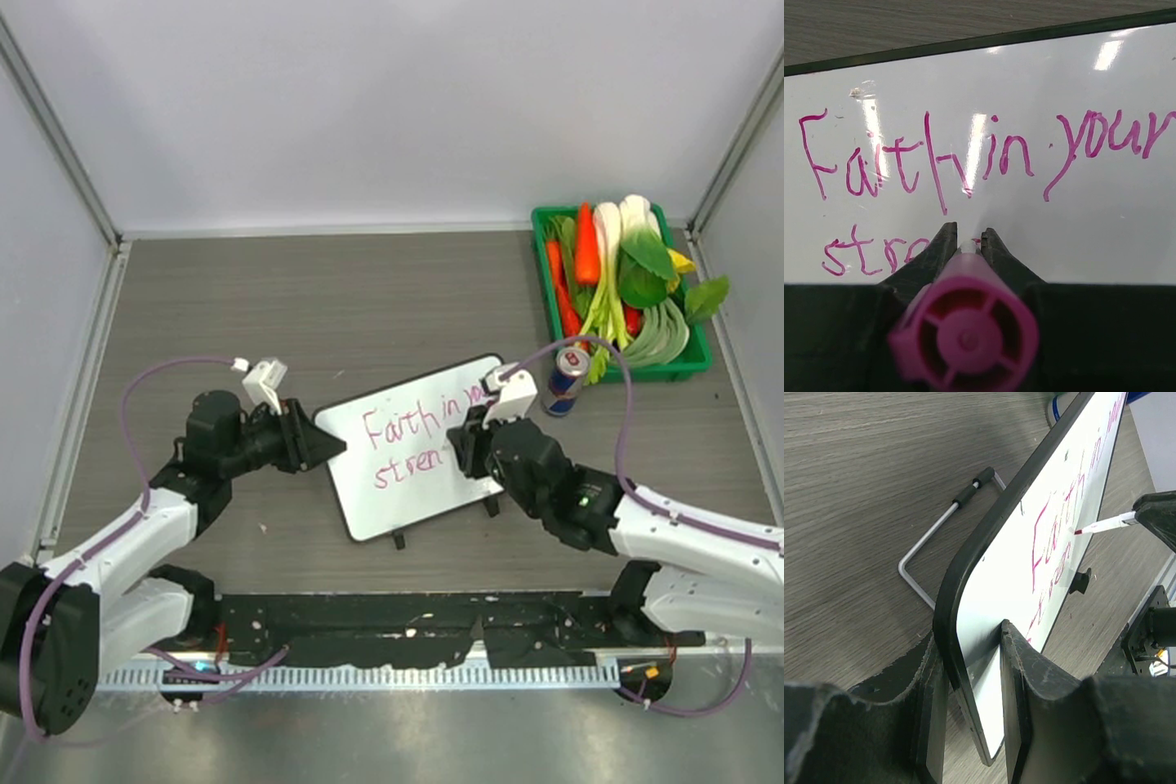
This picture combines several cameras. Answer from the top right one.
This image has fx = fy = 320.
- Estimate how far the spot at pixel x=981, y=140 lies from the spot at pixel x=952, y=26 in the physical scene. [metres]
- From the spot at pixel x=952, y=26 to the spot at pixel x=981, y=140 it is 0.242 m.
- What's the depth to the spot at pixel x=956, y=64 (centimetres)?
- In this image, the depth of the spot at pixel x=956, y=64 is roughly 16.1 cm.
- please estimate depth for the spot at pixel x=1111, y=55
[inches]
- In this image, the depth of the spot at pixel x=1111, y=55 is roughly 5.7 in.
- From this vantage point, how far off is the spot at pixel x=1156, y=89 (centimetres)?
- The spot at pixel x=1156, y=89 sits 14.6 cm from the camera.
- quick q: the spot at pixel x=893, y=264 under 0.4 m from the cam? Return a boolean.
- True
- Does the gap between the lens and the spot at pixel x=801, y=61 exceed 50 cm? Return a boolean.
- False
